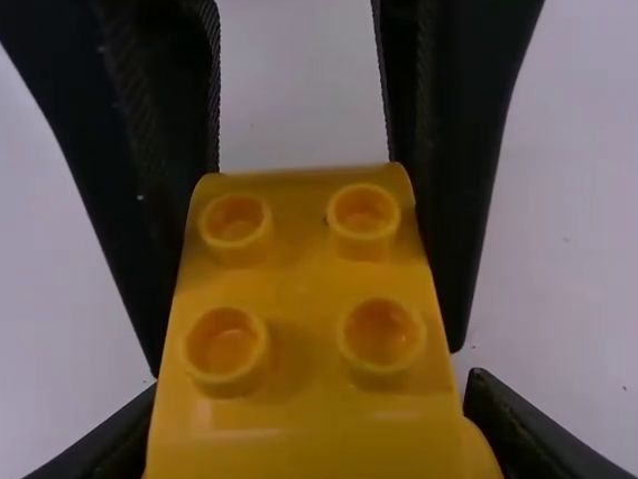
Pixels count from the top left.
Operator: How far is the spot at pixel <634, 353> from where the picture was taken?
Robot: About 10.7 centimeters
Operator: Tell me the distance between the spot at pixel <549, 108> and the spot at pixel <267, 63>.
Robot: About 11.5 centimeters
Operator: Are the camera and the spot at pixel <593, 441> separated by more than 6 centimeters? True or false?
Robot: True
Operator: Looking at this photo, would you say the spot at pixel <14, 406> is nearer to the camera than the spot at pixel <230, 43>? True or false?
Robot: True
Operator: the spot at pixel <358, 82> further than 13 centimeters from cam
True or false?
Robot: True
